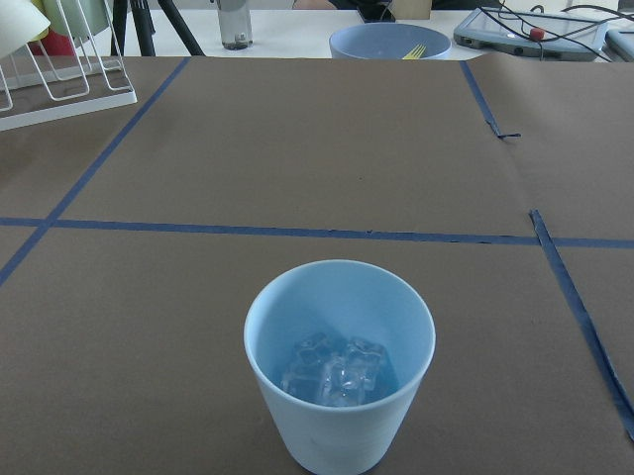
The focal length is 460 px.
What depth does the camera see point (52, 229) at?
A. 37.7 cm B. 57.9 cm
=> A.
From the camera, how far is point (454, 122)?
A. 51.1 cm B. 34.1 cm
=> A.
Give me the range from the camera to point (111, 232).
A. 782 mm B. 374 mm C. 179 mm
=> B.
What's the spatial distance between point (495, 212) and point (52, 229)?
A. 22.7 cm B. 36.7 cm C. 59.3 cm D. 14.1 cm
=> B.
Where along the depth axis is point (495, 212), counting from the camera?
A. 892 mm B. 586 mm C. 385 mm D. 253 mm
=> C.
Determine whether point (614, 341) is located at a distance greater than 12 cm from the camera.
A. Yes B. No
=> A.
